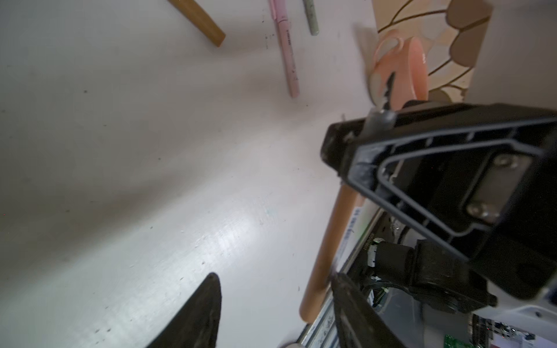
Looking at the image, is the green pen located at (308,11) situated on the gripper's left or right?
Right.
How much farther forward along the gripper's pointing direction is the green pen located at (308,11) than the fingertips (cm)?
26.9 cm.
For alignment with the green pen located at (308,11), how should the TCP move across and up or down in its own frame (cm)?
Right 4.6 cm / up 15.5 cm.
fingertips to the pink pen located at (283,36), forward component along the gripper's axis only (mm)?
214 mm.
